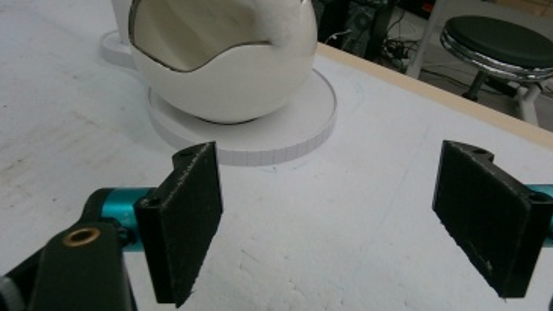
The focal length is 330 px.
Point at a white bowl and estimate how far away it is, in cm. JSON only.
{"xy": [222, 79], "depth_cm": 20.1}
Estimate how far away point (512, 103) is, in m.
1.75
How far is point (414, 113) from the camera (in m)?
0.33
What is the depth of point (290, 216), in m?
0.22
